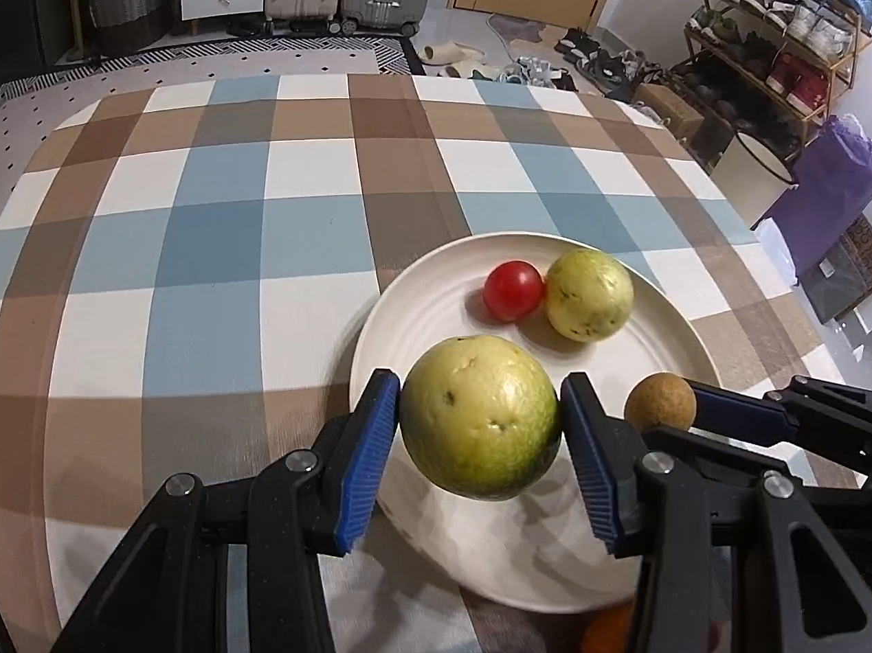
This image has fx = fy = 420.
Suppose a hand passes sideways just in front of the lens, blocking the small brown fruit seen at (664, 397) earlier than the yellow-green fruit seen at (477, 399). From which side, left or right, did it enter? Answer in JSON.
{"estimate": "right"}
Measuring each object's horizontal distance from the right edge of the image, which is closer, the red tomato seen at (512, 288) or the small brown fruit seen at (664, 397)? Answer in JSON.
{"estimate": "the small brown fruit"}
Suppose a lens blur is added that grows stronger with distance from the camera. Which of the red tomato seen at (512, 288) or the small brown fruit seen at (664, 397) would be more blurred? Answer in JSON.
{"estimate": "the red tomato"}
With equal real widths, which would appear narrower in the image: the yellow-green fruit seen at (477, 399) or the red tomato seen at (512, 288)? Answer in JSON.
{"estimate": "the red tomato"}
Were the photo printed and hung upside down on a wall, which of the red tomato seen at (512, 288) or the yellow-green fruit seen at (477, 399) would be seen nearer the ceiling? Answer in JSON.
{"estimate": "the yellow-green fruit"}
